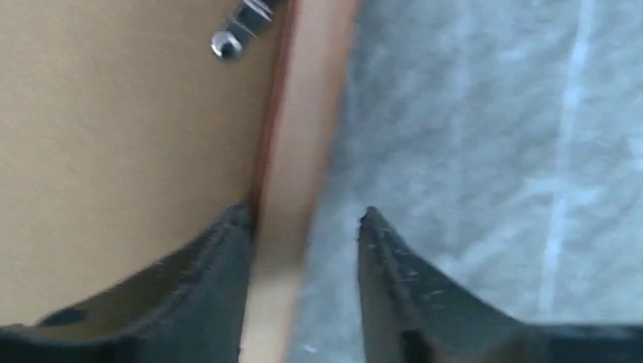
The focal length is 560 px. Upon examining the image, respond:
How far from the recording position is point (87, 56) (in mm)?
137

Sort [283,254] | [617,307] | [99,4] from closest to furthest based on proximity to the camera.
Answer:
[99,4] < [283,254] < [617,307]

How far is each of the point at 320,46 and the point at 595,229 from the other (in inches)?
5.05

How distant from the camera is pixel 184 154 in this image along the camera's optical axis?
0.152m

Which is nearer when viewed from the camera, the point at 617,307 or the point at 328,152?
the point at 328,152

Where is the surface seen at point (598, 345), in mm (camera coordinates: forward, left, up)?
(34, -16, -10)

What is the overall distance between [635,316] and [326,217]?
0.465 feet

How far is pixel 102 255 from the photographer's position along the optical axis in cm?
15.8

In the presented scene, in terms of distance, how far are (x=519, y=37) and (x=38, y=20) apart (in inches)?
5.13

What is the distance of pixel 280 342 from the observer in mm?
165

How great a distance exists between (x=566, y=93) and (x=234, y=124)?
0.344 feet

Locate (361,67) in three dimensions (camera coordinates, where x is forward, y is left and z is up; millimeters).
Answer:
(155, -11, 32)

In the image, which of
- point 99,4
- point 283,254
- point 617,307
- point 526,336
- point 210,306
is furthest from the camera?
point 617,307

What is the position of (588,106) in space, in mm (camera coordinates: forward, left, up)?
(180, -87, 25)

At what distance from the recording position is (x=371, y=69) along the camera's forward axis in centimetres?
15.6

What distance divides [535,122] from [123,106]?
12.4 centimetres

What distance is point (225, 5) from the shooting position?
140 millimetres

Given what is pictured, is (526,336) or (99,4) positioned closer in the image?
(526,336)

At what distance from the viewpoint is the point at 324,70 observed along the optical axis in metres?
0.139

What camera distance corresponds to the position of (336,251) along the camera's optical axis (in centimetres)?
17.7

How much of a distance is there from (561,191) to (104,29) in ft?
0.496

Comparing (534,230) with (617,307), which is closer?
(534,230)

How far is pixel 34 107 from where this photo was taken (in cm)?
13.8
